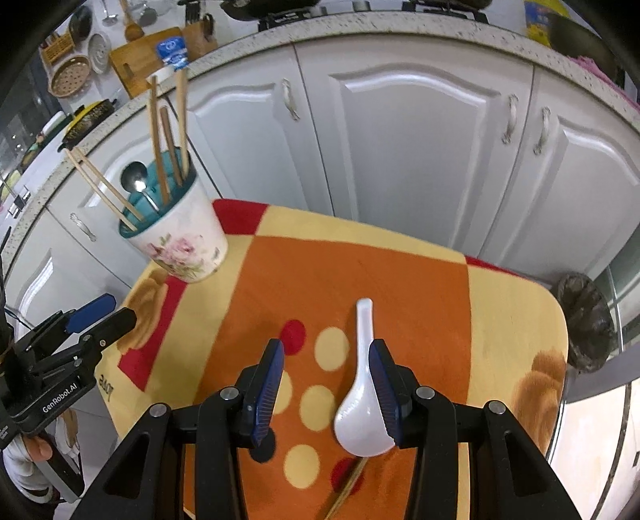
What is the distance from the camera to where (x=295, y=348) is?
0.225 meters

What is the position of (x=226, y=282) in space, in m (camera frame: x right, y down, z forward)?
(-0.116, -0.002, 0.286)

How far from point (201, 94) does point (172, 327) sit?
600 millimetres

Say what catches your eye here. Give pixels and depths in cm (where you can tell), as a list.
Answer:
- dark bin [588, 320]
- white ceramic spoon [360, 396]: 18.4 cm
- chopstick [346, 488]: 14.6 cm

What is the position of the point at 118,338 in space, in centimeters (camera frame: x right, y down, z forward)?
(-15.3, 4.1, 13.5)

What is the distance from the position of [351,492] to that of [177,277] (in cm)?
31.8

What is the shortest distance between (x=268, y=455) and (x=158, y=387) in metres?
0.158

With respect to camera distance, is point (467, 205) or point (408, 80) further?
point (467, 205)

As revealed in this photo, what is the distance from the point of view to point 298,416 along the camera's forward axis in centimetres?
19.0

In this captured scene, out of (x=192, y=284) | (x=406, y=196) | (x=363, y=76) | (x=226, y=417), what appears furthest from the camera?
(x=406, y=196)

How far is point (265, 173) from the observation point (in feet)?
2.193

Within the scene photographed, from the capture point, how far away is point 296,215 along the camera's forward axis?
32.3 cm

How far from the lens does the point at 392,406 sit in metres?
0.075

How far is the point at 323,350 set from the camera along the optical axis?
0.721ft

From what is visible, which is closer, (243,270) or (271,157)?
(243,270)

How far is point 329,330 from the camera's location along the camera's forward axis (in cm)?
22.9

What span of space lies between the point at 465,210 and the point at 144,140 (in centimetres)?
88.1

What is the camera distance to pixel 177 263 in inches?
9.97
